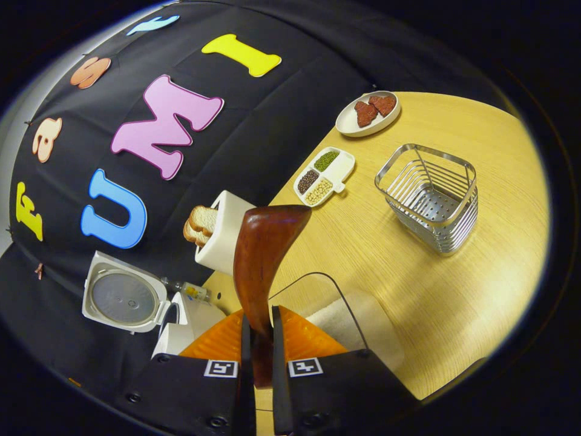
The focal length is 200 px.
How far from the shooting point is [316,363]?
6.0cm

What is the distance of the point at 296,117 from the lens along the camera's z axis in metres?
0.595

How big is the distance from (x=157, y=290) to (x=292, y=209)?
49.6cm

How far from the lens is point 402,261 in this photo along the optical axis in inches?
8.72

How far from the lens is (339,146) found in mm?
472

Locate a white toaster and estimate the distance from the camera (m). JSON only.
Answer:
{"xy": [223, 234], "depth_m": 0.354}

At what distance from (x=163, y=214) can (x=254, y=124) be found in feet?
1.607

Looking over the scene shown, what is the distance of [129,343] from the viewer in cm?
53.6

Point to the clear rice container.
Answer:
(356,317)

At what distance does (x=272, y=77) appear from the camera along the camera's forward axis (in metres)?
0.497

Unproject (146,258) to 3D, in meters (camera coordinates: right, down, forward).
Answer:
(-0.602, 0.198, 0.635)

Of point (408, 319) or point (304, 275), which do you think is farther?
point (304, 275)

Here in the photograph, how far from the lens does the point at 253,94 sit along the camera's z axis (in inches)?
20.29

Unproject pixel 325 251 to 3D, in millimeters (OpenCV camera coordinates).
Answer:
(64, 68, 343)

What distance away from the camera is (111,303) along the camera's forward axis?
0.953ft

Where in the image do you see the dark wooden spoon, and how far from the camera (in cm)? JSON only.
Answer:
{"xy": [265, 254], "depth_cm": 8.4}

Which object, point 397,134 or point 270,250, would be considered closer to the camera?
point 270,250

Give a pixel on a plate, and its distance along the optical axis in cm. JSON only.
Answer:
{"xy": [368, 112], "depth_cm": 39.6}

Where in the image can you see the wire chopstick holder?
(431, 197)

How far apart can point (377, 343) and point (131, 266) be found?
53.0 cm

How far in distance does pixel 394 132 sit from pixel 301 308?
429mm

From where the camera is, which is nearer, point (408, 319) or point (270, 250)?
point (270, 250)
